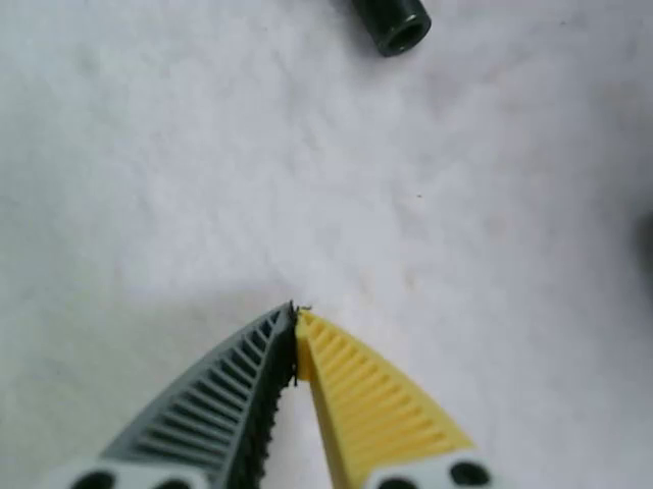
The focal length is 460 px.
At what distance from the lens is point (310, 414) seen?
0.134 meters

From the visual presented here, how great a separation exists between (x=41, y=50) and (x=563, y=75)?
6.57 inches

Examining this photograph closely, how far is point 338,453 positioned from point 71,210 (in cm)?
11.2

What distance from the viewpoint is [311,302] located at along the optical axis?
0.451 ft

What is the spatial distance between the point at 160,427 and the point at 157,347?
57mm

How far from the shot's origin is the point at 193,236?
141 mm

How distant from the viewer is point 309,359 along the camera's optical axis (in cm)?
11.3

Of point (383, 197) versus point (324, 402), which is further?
point (383, 197)

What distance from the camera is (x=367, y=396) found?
95 millimetres

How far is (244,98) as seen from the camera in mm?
146

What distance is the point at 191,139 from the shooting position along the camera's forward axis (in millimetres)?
145

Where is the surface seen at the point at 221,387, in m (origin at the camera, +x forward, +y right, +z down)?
(0.097, -0.022, 0.030)

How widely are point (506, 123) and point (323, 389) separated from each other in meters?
0.097

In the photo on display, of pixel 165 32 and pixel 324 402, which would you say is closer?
pixel 324 402

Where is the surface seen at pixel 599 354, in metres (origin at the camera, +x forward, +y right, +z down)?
(0.132, 0.077, 0.031)

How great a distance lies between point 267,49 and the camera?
0.482 ft

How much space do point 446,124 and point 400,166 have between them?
0.063 feet

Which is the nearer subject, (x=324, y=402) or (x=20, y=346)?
(x=324, y=402)

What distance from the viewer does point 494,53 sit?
5.62 inches

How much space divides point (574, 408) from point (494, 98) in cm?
9.4

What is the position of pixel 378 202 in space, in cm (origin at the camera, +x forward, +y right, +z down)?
(14.0, 1.5, -1.3)
